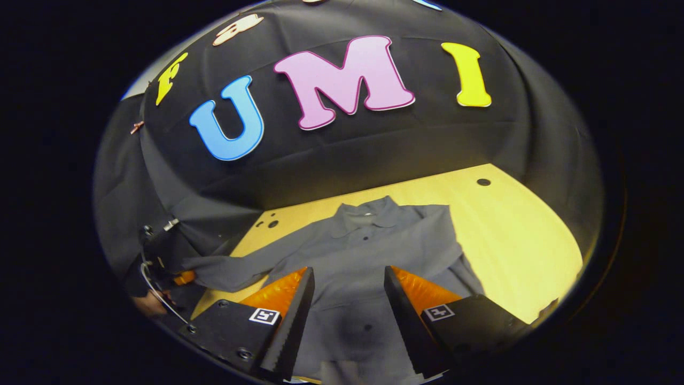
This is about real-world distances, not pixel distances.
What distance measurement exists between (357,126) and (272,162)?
329mm

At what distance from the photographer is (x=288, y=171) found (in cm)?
60.5

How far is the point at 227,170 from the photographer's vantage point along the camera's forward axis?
0.560 meters

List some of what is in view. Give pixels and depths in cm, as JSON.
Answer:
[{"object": "garment", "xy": [374, 251], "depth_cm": 37.7}, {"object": "sleeve", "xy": [235, 268], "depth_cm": 44.7}]

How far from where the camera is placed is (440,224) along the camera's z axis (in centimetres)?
36.1

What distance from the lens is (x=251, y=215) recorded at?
30.04 inches

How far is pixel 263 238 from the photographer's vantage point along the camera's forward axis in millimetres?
598

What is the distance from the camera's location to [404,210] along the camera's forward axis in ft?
1.571

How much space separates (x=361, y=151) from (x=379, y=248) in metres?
0.347

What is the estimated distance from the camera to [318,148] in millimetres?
535

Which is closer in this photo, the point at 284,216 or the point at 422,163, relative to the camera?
the point at 422,163

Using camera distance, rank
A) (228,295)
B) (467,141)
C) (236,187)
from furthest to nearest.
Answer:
(236,187) → (467,141) → (228,295)

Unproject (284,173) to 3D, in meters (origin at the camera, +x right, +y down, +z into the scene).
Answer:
(-0.221, -0.100, 0.610)

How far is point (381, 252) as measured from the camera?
0.370m

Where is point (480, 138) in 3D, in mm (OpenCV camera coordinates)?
(521, -251, 456)

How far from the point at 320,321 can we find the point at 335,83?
639 mm

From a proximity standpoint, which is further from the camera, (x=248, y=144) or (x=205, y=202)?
(x=205, y=202)

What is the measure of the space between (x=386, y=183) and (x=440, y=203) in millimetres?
241
